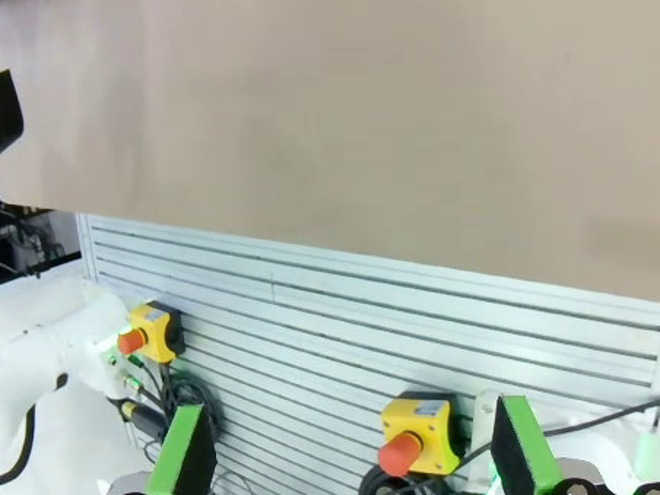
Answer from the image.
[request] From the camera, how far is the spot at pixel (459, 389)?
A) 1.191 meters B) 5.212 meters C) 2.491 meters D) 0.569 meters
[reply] D)
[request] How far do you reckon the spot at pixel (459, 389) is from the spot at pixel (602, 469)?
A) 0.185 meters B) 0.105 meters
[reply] A)
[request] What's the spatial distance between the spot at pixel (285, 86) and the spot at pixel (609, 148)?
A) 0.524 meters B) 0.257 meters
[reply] B)
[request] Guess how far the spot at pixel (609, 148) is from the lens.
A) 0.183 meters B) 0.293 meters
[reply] B)
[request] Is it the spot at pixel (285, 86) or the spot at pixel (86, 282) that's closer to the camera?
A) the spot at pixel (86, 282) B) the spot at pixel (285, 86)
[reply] B)
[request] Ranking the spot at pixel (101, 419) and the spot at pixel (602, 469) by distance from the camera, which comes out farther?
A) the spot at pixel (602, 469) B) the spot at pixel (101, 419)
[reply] B)
